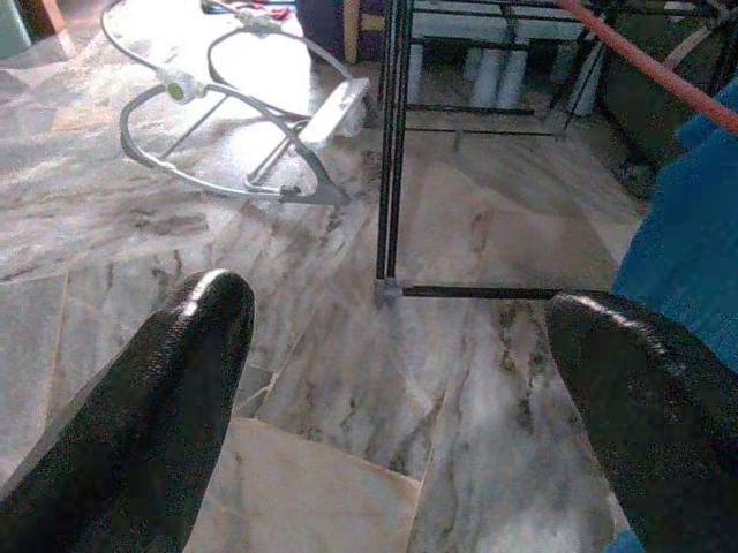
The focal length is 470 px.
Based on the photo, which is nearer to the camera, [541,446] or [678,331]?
[678,331]

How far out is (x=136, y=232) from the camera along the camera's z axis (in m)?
1.057

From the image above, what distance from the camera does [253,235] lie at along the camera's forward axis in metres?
1.070

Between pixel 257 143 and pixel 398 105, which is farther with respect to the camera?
pixel 257 143

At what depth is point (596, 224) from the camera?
118.2 cm

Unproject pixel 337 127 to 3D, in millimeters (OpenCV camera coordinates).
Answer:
(-85, -340, 1078)

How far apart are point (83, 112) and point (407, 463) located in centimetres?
134.9

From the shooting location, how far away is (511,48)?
1.296 m

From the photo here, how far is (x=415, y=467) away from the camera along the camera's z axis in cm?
75.3

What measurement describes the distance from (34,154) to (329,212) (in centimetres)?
80.4

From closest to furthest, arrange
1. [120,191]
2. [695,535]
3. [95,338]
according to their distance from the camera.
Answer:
[695,535] → [95,338] → [120,191]

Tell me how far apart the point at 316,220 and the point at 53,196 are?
0.637 m

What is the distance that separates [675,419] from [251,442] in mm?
781

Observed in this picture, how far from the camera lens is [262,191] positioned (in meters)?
1.148

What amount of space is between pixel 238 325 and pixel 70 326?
3.183ft

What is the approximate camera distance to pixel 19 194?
1.121 metres

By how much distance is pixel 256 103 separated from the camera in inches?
38.95

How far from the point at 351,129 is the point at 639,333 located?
1.165 meters

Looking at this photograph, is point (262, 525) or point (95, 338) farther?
point (95, 338)

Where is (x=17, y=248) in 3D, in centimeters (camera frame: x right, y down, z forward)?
(-76.9, -5.9, 100.6)

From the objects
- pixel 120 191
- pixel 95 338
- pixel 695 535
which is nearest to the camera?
pixel 695 535

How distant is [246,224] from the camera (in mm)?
1095

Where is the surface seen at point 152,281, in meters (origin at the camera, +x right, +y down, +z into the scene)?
(-0.457, 0.013, 0.966)
